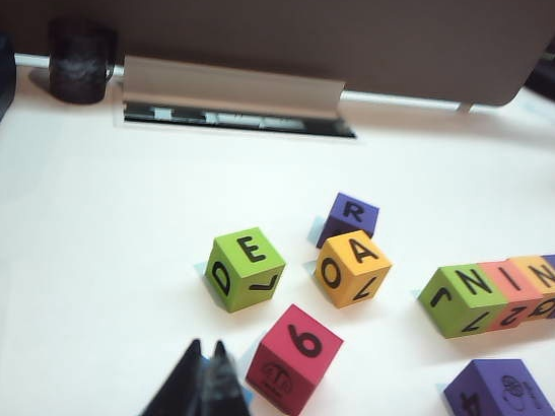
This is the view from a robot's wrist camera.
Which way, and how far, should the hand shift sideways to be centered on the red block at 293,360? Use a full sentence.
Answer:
The arm's lateral step to align the jaws with the red block at 293,360 is 0.039 m right.
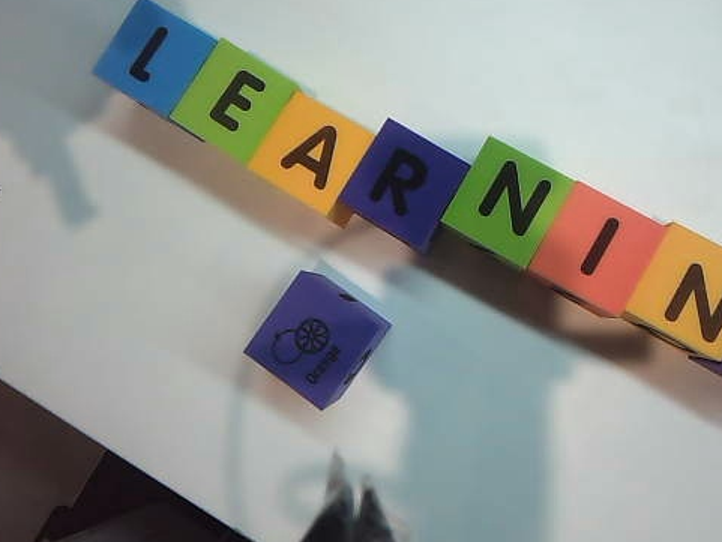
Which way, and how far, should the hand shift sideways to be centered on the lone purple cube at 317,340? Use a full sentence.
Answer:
The arm's lateral step to align the jaws with the lone purple cube at 317,340 is 0.047 m left.
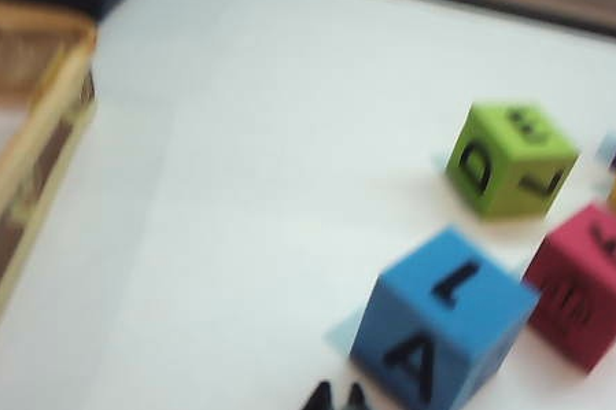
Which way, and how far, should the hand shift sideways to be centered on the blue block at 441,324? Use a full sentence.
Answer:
The arm's lateral step to align the jaws with the blue block at 441,324 is 0.024 m right.
